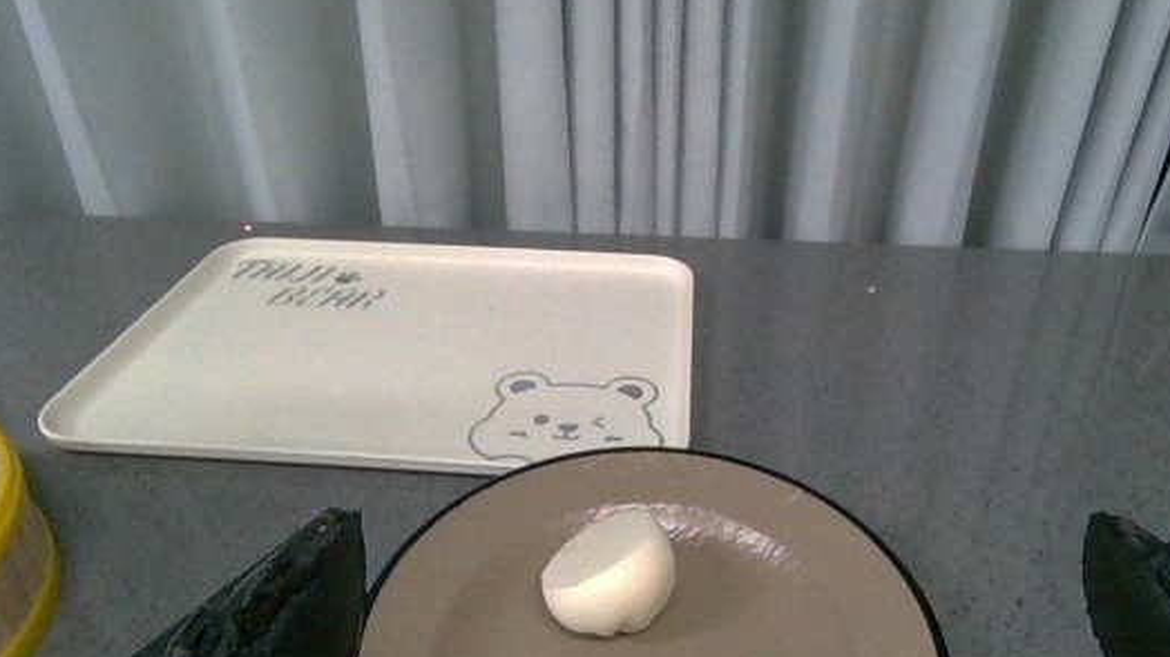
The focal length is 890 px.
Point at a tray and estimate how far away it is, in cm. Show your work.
Position in the image: (400, 356)
Endpoints: (111, 343), (689, 369)
Span in pixels = √((689 − 111)² + (369 − 343)²) = 579 px
True span ≈ 37.5 cm
Distance = focal length × true span / span in pixels = 890 × 37.5 / 579 = 57.6 cm
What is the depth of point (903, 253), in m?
0.751
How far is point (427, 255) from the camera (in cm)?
71.0
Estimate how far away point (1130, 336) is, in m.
0.631
